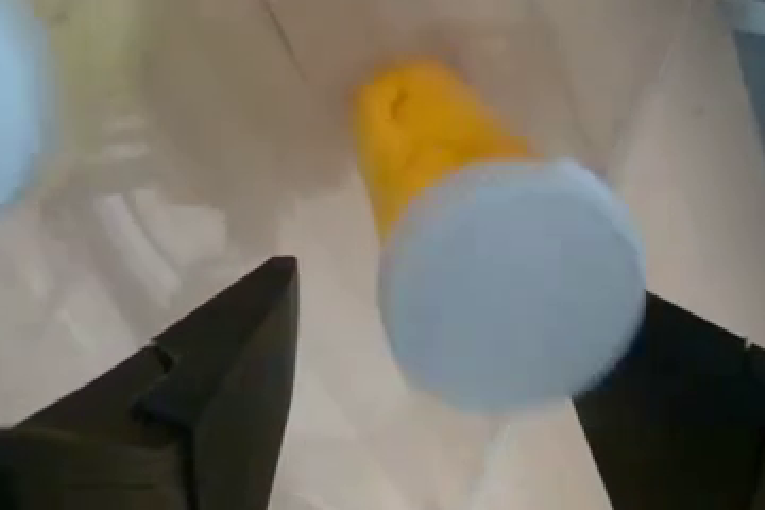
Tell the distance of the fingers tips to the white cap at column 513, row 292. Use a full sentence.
Measured from the fingertips, the white cap at column 513, row 292 is 39 mm away.
